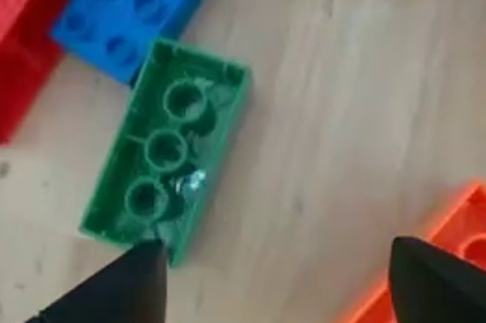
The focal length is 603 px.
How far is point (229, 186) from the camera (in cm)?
19.6
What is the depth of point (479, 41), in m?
0.193
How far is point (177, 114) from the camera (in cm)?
18.2
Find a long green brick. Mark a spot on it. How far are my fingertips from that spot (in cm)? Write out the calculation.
Where the fingertips would meet: at (273, 257), depth: about 11.0 cm
Long green brick: at (169, 147), depth: about 18.0 cm
Ahead = object depth - fingertip depth = 18.0 - 11.0 = 7.0 cm
Right of the fingertips: about -2.5 cm
Down from the fingertips: about -2.1 cm
Total distance = sqrt(ahead^2 + right^2 + down^2) = sqrt(7.0^2 + (-2.5)^2 + (-2.1)^2) = 7.7 cm
